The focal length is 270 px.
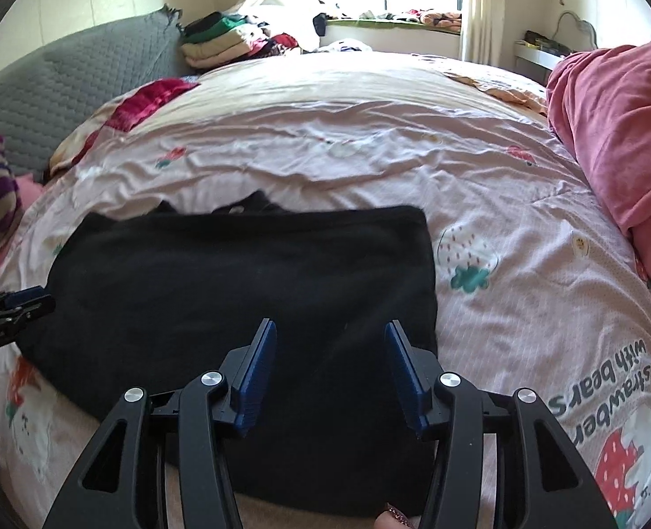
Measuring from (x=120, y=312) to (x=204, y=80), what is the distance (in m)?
1.316

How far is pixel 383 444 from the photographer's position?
0.121 metres

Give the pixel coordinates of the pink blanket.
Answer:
(621, 137)

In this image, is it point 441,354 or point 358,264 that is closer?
point 441,354

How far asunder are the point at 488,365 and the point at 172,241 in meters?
0.308

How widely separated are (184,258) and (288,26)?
2.274m

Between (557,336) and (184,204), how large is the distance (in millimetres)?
419

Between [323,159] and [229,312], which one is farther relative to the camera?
[323,159]

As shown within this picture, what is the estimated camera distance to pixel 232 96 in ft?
2.187

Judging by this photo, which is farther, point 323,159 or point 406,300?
point 323,159

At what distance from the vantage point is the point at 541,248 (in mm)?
203

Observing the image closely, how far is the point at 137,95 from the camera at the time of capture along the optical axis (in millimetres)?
710

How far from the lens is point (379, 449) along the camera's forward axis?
0.120 m

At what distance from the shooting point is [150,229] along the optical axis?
0.270 m

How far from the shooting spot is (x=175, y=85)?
0.837m

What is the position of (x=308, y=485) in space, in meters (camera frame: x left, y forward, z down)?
(0.010, 0.111, 0.119)

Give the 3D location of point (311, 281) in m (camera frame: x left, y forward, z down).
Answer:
(0.010, 0.201, 0.013)

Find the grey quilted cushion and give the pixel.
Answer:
(66,88)

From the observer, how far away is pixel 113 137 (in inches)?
20.57
